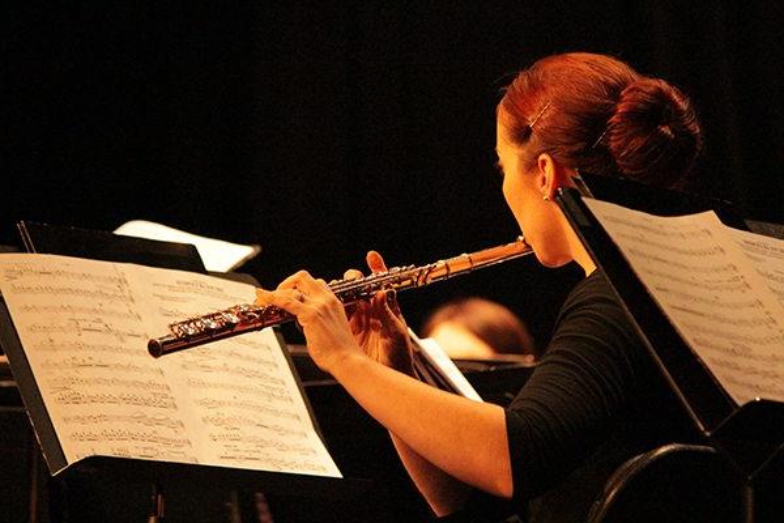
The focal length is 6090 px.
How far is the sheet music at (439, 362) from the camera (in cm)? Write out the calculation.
Edges: (408, 328), (472, 400)
Actual span ~ 11.3 cm
Apparent span = sqrt((472 - 408)**2 + (400 - 328)**2) = 96 px
Distance from the camera = focal length * actual span / apparent span = 6090 * 11.3 / 96 = 716.8 cm
